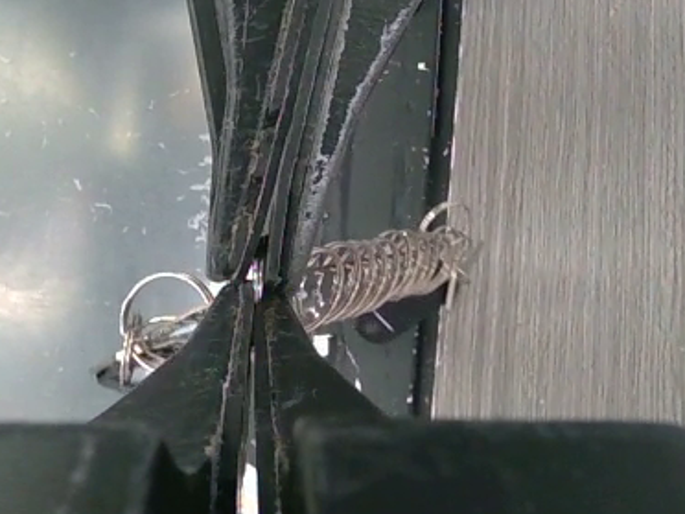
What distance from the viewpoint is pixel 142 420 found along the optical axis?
0.08m

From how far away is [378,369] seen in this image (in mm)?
422

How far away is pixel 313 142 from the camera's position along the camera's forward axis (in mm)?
127

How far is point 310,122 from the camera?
0.12m

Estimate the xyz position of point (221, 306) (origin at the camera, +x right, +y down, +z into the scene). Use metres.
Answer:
(-0.021, 0.009, 0.125)

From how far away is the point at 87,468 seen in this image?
33mm

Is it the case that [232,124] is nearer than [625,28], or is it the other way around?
[232,124]

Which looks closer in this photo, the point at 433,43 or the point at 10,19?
the point at 433,43

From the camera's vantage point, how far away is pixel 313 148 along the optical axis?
0.13 m

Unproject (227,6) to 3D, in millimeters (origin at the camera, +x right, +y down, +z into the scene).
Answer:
(-19, -41, 115)

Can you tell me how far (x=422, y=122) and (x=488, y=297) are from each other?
109 millimetres

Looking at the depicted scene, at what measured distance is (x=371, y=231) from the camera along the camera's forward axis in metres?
0.43

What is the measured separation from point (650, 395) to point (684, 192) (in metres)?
0.11

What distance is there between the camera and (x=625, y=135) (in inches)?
16.18

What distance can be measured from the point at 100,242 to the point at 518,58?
0.28 m

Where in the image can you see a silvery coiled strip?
(383, 269)

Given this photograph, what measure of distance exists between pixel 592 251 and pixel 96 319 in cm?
30.0

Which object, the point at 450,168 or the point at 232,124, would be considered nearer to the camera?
the point at 232,124
